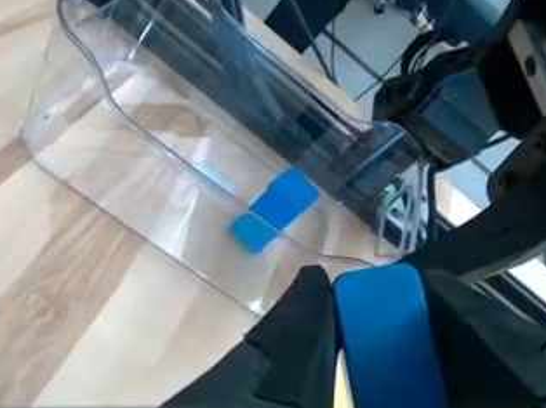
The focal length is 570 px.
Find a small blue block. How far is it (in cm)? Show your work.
Location: (393, 367)
Edge pixels: (345, 352), (432, 337)
Size in pixels = √((432 - 345)² + (352 - 337)²) = 88 px
Actual size ≈ 1.5 cm
Distance from the camera = focal length × actual size / size in pixels = 570 × 1.5 / 88 = 9.7 cm
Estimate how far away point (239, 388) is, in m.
0.062
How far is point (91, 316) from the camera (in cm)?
31.9
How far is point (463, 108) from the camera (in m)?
0.454
